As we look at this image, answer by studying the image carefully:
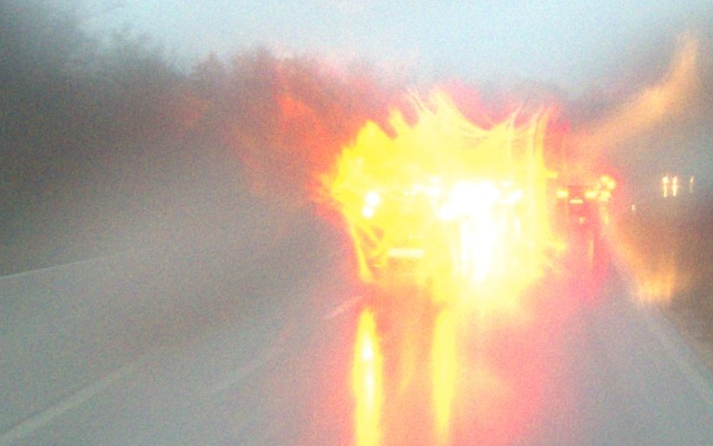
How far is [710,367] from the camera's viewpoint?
514 inches

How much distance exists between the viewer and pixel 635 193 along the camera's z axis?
5502 centimetres

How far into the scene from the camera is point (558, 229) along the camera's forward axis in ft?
186

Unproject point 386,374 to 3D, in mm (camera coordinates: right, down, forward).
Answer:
(449, 2061, 20989)

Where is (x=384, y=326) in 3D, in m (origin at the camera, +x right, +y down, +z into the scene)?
(0.41, 1.42, 21.07)

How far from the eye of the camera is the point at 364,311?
2103cm

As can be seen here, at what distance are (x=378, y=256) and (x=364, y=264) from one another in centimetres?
24

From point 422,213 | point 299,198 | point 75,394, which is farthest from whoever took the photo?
point 299,198

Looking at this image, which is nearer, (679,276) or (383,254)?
(383,254)

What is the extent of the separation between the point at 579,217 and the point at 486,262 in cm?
3627

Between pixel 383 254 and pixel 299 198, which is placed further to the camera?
pixel 299 198

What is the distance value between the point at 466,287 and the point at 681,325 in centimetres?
475

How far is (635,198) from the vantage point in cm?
5490

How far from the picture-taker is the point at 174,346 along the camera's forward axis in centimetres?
1377

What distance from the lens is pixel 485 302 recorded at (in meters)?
21.0

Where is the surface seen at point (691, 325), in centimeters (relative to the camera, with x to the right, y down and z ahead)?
(391, 115, 1675)

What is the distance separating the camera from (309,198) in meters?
57.8

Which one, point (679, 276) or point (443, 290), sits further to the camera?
point (679, 276)

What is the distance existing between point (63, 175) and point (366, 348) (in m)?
26.9

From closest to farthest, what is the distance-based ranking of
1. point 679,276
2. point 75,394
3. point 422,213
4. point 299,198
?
point 75,394, point 422,213, point 679,276, point 299,198

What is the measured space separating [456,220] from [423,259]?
0.70 meters

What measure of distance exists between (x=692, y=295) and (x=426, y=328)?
3.90 meters

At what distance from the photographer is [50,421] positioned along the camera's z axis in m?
9.69
